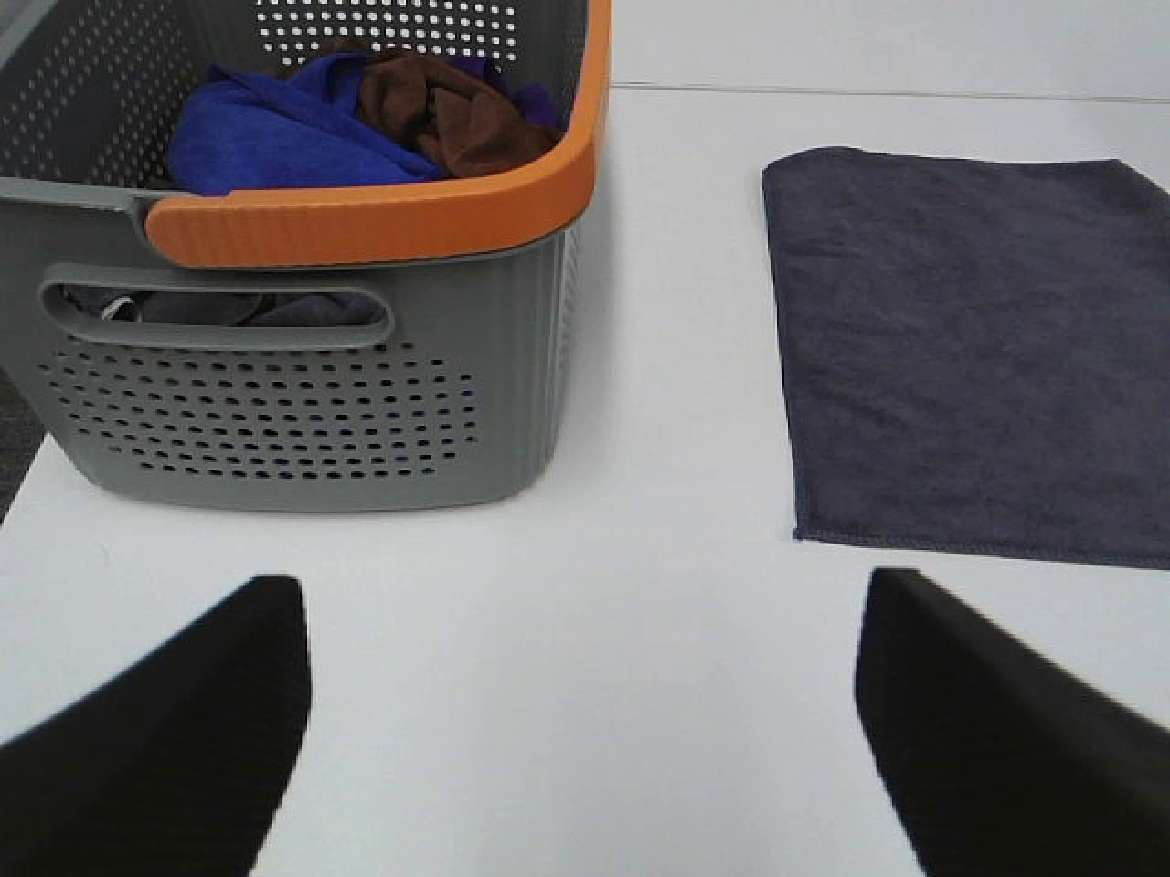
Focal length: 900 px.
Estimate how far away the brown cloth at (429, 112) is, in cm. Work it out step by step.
Actual size ~ 5.9 cm
Edge pixels: (408, 147), (455, 70)
Size in the image = sqrt((455 - 408)**2 + (147 - 70)**2) = 90 px
Distance from the camera = focal length * actual size / size in the image = 900 * 5.9 / 90 = 59.0 cm
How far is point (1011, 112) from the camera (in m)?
0.703
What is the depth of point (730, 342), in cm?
52.0
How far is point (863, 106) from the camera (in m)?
0.701
